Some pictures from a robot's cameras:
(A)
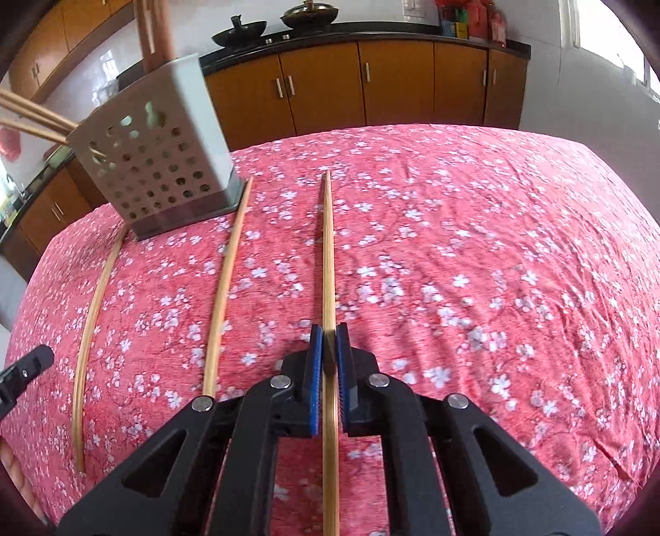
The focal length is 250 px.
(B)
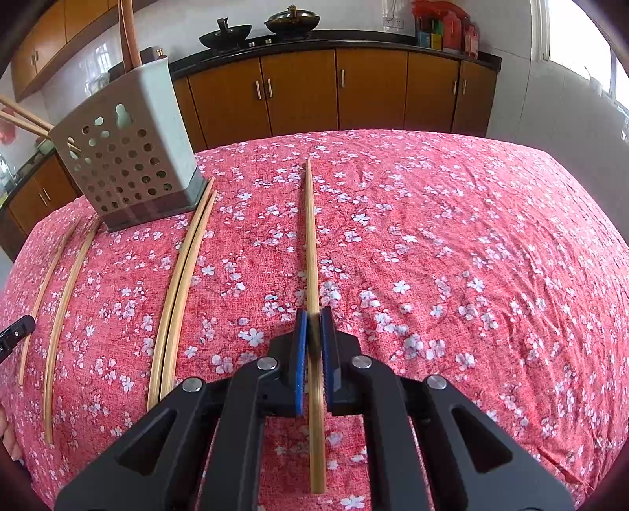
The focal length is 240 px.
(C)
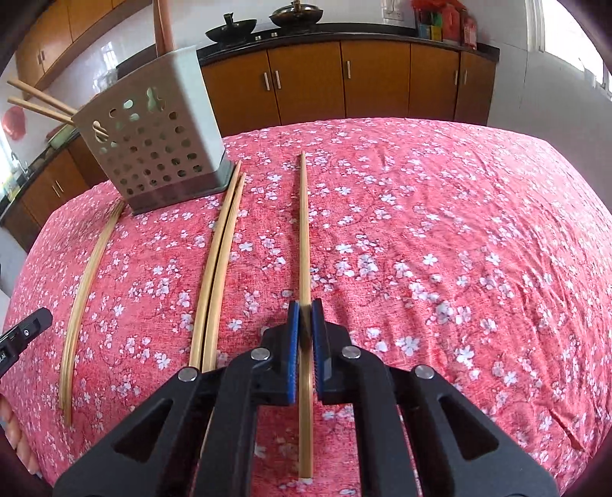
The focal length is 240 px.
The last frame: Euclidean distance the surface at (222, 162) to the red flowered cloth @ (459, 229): 21.4 cm.
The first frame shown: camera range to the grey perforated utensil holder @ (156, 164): 15.4 cm.
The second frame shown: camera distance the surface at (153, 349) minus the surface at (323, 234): -5.2 cm.
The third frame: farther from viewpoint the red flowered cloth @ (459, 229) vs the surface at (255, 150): The surface at (255, 150).
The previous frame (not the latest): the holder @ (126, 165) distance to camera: 14.8 cm.
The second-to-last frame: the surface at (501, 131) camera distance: 111.2 cm.
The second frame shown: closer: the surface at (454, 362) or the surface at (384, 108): The surface at (454, 362).
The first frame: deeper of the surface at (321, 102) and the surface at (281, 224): The surface at (321, 102).
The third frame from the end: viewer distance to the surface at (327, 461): 8.5 cm.
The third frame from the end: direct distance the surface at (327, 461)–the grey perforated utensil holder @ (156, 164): 22.2 cm.
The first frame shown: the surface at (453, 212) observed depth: 17.2 cm.
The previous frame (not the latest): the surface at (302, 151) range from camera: 25.1 cm.
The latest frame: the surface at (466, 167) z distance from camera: 20.0 cm.
